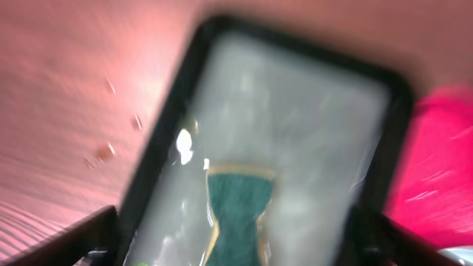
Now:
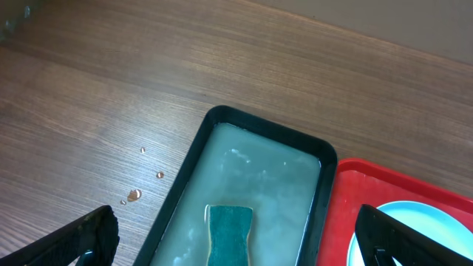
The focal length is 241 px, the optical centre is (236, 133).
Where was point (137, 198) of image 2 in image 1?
[107, 156]
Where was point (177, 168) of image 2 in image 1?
[159, 111]
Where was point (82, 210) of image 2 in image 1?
[37, 174]
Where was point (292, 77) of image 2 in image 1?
out of view
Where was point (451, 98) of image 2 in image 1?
out of view
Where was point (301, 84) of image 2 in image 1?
out of view
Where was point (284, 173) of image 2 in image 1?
[325, 115]
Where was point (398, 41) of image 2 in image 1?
out of view
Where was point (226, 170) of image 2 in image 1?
[233, 112]
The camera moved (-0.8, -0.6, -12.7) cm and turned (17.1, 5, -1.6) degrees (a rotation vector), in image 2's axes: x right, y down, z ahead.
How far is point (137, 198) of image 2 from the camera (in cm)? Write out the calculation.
Same point in image 1: (107, 156)
Lens distortion: small
Without the rotation = (107, 156) rotated by (-17.1, -5, 1.6) degrees = (65, 232)
Shift in x = 65 - 137 = -72 px
Pixels from centre = 65 - 236 = -171 px
Depth = (focal length * move right - pixels from centre * move ahead) / shift = (241 * (-0.8) - (-171) * (-12.7)) / (-72) = (-192.8 - 2171.7) / (-72) = -2364.5 / (-72) = 32.8 cm
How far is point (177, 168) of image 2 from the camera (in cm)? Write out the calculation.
Same point in image 1: (159, 111)
Lens distortion: small
Without the rotation = (159, 111) rotated by (-17.1, -5, 1.6) degrees = (133, 182)
Shift in x = 133 - 177 = -44 px
Pixels from centre = 133 - 236 = -103 px
Depth = (focal length * move right - pixels from centre * move ahead) / shift = (241 * (-0.8) - (-103) * (-12.7)) / (-44) = (-192.8 - 1308.1) / (-44) = -1500.9 / (-44) = 34.1 cm
